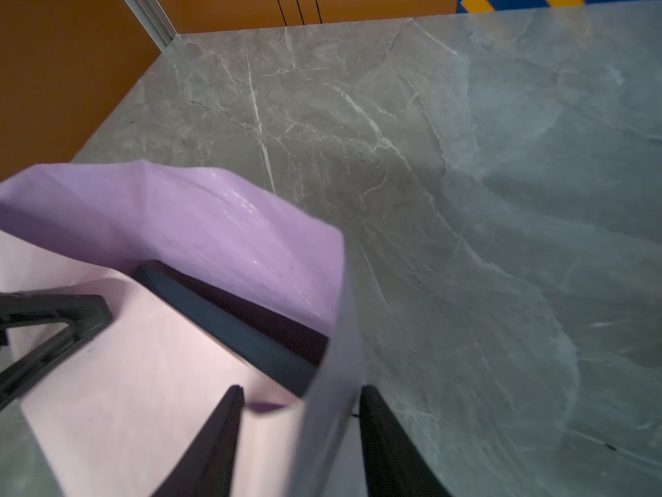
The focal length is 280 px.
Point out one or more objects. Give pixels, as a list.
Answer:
- gift box (227, 328)

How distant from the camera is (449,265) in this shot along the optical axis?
0.755 feet

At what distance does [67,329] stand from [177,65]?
0.567 meters

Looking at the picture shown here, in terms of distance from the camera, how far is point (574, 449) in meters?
0.173

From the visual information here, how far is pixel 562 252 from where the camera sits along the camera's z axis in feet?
0.709

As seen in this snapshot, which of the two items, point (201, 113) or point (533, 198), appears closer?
point (533, 198)

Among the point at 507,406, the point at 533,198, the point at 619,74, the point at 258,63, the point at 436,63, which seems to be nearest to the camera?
the point at 507,406

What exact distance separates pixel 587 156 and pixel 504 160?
5.5cm

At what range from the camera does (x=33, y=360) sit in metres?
0.112

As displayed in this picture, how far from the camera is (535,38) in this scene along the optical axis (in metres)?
0.305

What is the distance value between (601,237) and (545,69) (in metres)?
0.171

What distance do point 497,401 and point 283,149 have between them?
296 millimetres

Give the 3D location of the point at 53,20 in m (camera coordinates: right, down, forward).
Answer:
(-0.491, -0.377, 0.432)

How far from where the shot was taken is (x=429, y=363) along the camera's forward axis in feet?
0.674

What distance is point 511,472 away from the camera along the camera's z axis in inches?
6.86

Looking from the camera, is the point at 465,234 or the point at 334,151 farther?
the point at 334,151

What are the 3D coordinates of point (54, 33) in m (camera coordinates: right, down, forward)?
(-0.494, -0.360, 0.437)

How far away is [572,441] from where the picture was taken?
17.5 cm
